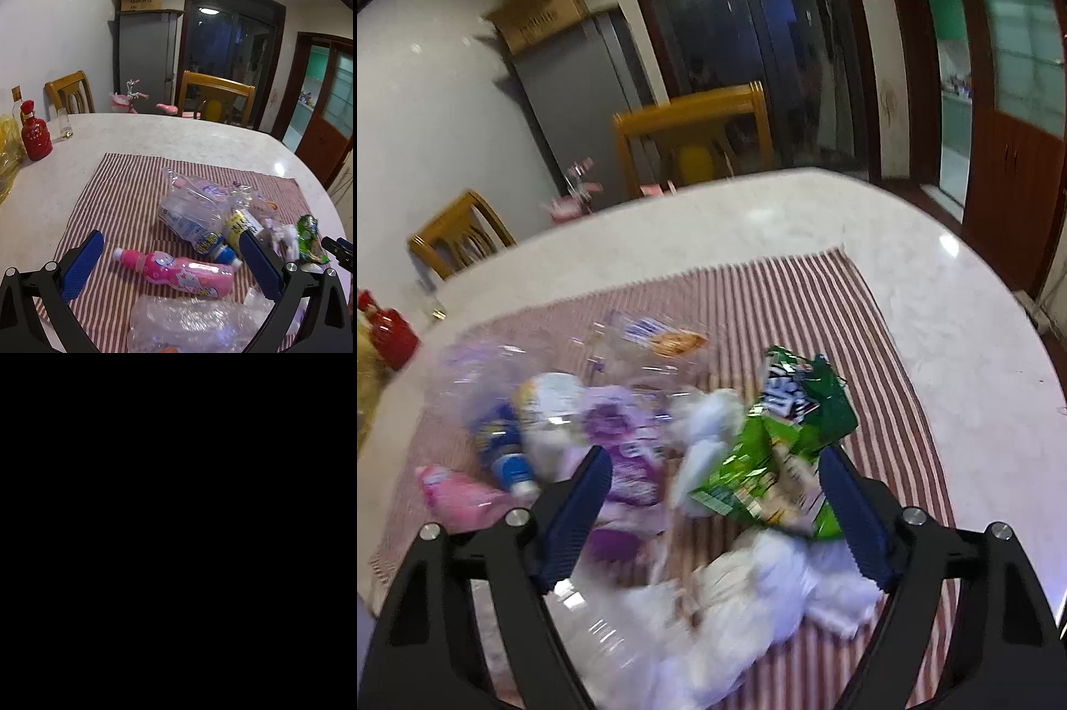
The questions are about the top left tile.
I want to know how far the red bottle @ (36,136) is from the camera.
approx. 38.8 centimeters
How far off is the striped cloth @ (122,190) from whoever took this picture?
approx. 38.0 centimeters
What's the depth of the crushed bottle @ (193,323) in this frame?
approx. 14.2 centimeters
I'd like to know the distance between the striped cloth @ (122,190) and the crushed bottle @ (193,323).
approx. 31.5 centimeters
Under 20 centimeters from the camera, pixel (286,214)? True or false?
false
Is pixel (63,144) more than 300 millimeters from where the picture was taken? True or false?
true
